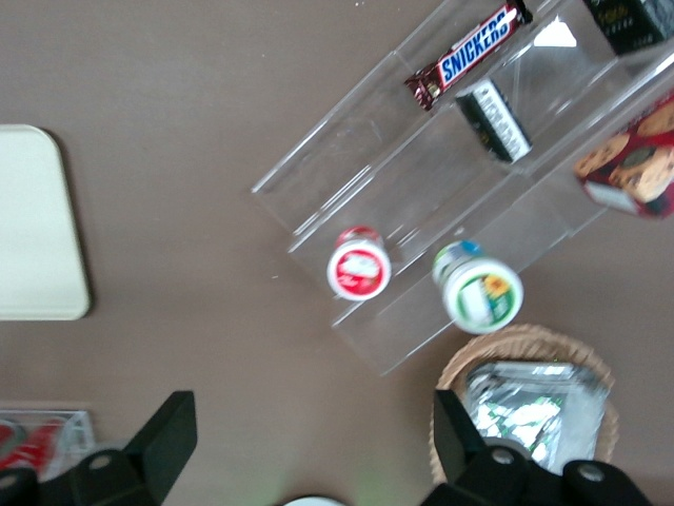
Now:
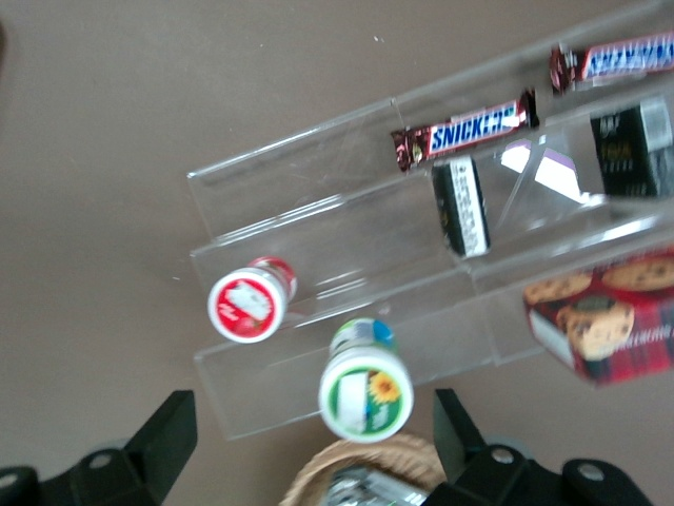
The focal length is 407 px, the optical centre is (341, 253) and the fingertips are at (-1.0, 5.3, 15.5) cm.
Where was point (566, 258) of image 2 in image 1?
[599, 126]
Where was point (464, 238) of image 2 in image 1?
[507, 147]
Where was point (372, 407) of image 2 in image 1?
[491, 302]
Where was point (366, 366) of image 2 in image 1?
[476, 275]
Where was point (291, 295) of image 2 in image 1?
[384, 250]
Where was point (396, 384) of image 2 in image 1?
[504, 279]
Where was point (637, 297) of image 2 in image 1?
[673, 136]
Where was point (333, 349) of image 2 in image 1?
[438, 276]
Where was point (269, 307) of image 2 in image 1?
[376, 264]
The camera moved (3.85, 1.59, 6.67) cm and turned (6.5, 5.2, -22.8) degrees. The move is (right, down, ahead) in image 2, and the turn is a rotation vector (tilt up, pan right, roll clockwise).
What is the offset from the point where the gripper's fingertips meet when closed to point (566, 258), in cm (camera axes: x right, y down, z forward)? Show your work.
Same point in image 1: (599, 126)
Lens distortion: small
With the camera's turn undone = (599, 126) rotated by (-6.5, -5.2, 22.8) degrees = (565, 274)
Shift in y = 274 - 258 = 16 px
Pixels from centre = 274 - 253 = 21 px
Depth = (focal length * move down - pixels from centre * move ahead) / shift = (407 * 1.59 - 21 * 6.67) / 16 = (647.13 - 140.07) / 16 = 507.06 / 16 = 31.7 cm
Right of the camera = (x - centre x) * depth / focal length = (566 - 341) * 31.7 / 407 = 17.5 cm
Down from the camera = (y - centre y) * depth / focal length = (258 - 253) * 31.7 / 407 = 0.4 cm
From the fingertips = (right, down, depth) - fingertips = (17.5, 0.4, 31.7) - (-1.0, 5.3, 15.5) = (18.5, -4.9, 16.2) cm
Would the fingertips close on that exact spot? no
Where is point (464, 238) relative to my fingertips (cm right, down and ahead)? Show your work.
Same point in image 1: (507, 147)
Lens distortion: small, but the point shifts too little to triangulate reliably
Estimated depth: about 31.5 cm
Right of the camera = (x - centre x) * depth / focal length = (464 - 341) * 31.5 / 407 = 9.5 cm
Down from the camera = (y - centre y) * depth / focal length = (238 - 253) * 31.5 / 407 = -1.2 cm
From the fingertips = (right, down, depth) - fingertips = (9.5, -1.2, 31.5) - (-1.0, 5.3, 15.5) = (10.5, -6.5, 16.0) cm
Would the fingertips close on that exact spot? no
